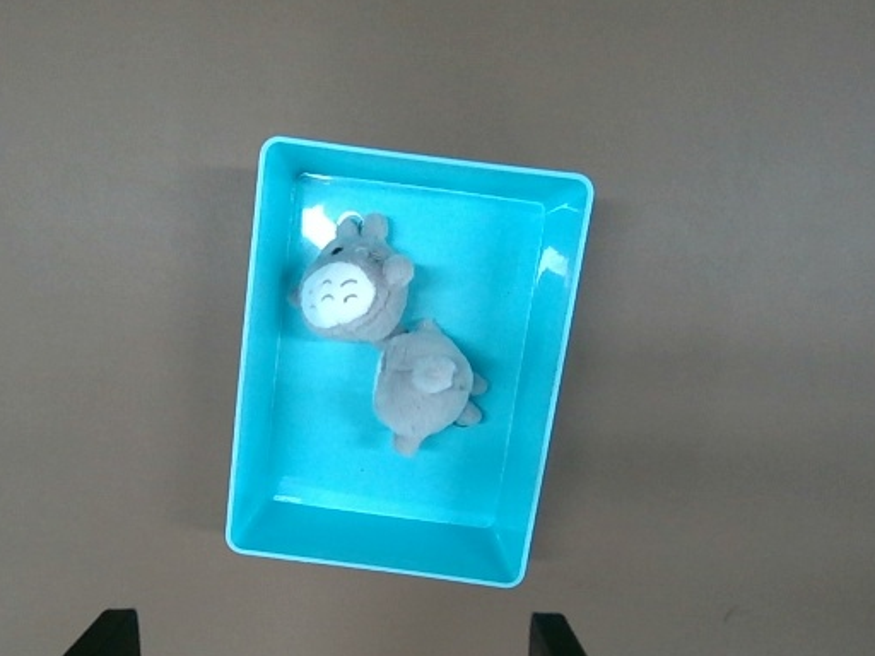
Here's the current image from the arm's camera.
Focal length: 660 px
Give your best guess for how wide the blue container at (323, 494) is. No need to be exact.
25 cm
